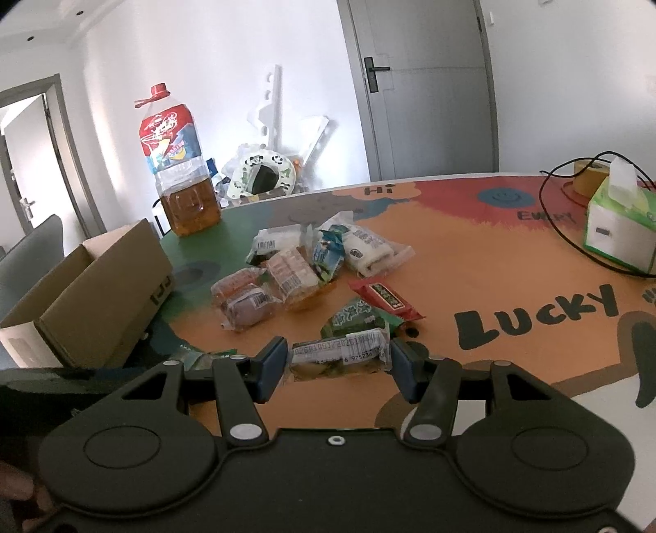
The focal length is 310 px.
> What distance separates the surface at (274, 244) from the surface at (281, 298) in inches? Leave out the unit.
3.3
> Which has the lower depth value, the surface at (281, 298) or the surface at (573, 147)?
surface at (281, 298)
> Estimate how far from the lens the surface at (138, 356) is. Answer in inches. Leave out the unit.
10.3
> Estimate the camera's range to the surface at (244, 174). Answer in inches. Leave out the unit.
64.6
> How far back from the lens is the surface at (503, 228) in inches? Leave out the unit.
13.4
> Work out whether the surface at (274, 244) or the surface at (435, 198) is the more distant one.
surface at (435, 198)
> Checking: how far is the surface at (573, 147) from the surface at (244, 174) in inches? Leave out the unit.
64.6
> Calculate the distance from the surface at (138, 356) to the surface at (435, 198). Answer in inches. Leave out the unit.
17.8
